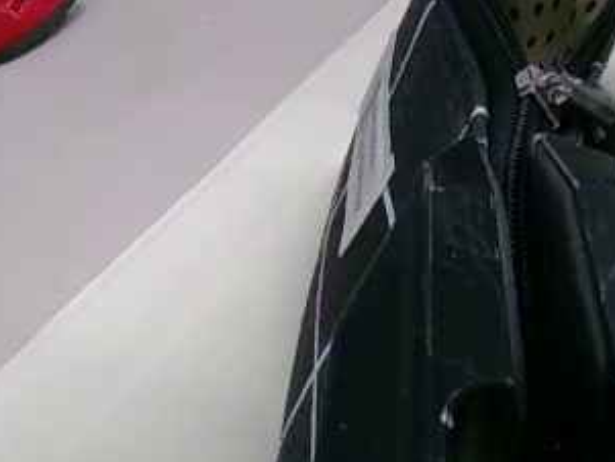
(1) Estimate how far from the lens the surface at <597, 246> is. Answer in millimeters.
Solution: 66 millimeters.
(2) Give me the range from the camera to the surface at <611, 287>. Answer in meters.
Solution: 0.063 meters.
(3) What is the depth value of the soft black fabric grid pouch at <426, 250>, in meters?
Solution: 0.068 meters.
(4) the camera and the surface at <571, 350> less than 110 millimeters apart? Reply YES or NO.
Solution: YES.
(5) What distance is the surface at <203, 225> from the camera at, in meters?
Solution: 0.319 meters.
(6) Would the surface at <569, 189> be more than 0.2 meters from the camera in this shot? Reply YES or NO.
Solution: NO.
